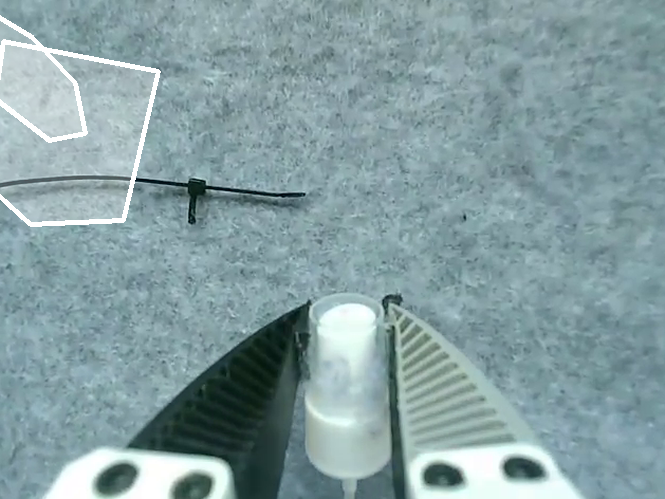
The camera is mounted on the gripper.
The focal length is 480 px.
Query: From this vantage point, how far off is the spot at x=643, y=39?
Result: 12.7 cm
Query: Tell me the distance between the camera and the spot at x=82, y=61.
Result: 15.6 cm
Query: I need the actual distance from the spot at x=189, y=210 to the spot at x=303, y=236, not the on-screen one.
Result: 3.7 cm
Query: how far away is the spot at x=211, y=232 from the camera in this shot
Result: 15.3 cm
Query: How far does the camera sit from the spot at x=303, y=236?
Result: 14.8 cm
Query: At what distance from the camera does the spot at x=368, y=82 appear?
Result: 14.0 cm
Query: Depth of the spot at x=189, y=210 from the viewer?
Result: 14.9 cm
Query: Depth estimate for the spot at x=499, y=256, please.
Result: 13.8 cm
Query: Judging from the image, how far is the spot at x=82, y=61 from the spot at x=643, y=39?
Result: 16.7 cm
